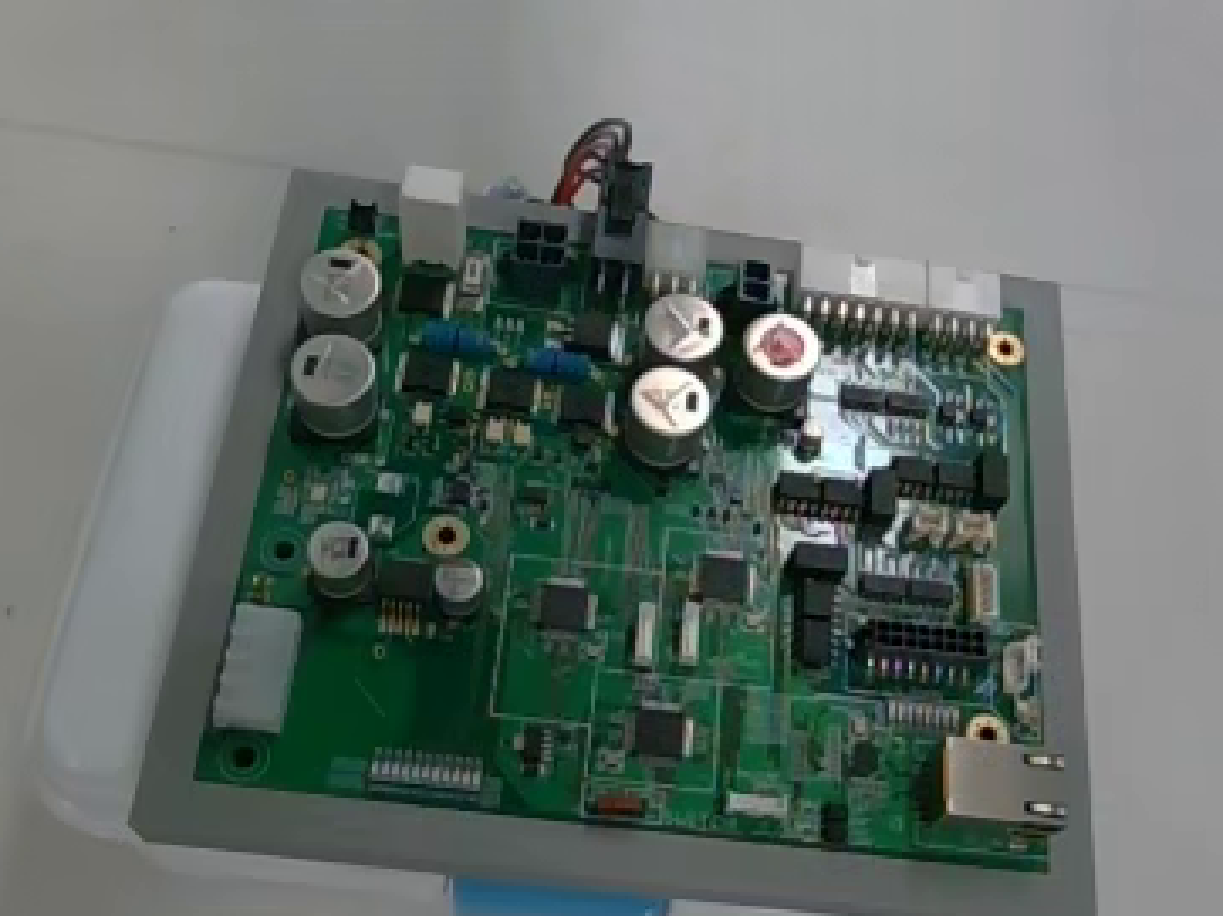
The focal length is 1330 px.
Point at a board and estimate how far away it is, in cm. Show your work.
Location: (609, 633)
Edge pixels: (258, 497), (1034, 576)
Span in pixels = √((1034 - 258)² + (576 - 497)²) = 780 px
True span ≈ 17.0 cm
Distance from the camera = focal length · true span / span in pixels = 1330 · 17.0 / 780 = 29.0 cm
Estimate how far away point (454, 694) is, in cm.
26.9
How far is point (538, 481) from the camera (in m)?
0.291
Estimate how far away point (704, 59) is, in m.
0.548
